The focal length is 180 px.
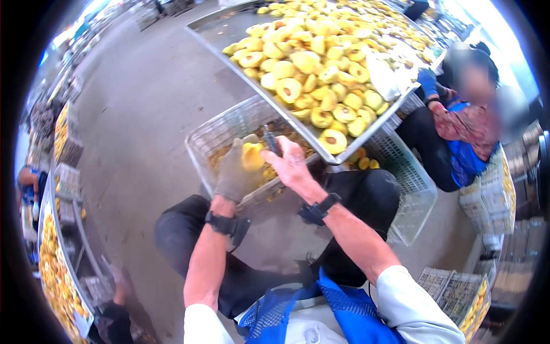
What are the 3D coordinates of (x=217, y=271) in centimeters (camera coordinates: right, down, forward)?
(-13.6, 19.8, 31.2)

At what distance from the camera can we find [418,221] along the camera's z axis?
0.619 meters

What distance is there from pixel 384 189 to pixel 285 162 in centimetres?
24.6

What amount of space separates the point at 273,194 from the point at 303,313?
631 millimetres

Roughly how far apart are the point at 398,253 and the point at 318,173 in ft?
2.147

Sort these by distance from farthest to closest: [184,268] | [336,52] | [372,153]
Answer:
[372,153] > [336,52] > [184,268]

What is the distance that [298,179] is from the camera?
349mm

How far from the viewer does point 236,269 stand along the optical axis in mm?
388

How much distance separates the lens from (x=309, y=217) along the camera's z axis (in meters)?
0.377

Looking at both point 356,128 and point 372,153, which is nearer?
point 356,128

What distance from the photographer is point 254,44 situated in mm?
501

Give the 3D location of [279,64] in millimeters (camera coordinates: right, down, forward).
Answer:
(-12, -350, 470)

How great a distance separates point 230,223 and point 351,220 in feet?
0.827

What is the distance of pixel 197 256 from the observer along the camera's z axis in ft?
0.974

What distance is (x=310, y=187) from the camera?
34.5 cm

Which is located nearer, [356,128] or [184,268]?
[184,268]

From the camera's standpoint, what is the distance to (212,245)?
32.0cm

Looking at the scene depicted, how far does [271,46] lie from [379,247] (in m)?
0.638

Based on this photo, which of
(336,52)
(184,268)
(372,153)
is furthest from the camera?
(372,153)

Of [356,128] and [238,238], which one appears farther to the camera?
[356,128]

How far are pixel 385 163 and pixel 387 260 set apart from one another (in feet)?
2.411

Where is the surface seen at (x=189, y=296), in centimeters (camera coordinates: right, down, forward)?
(-18.5, 23.8, 25.2)

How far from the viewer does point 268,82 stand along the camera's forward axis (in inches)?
19.11
